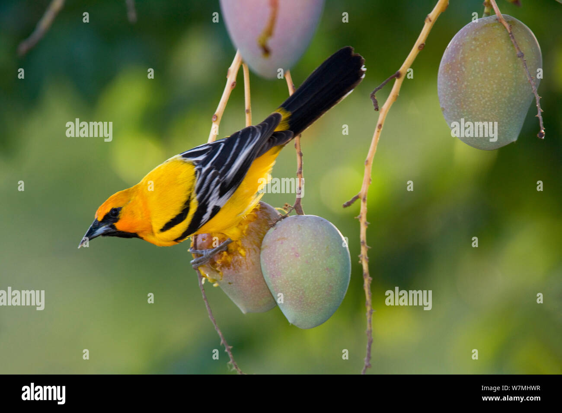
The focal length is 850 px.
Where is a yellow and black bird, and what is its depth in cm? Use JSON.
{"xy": [222, 168], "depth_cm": 55.7}
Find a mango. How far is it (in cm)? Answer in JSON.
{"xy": [488, 82], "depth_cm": 45.2}
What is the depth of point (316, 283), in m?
0.469
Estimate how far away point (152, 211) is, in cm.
58.1
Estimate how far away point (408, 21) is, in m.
0.741
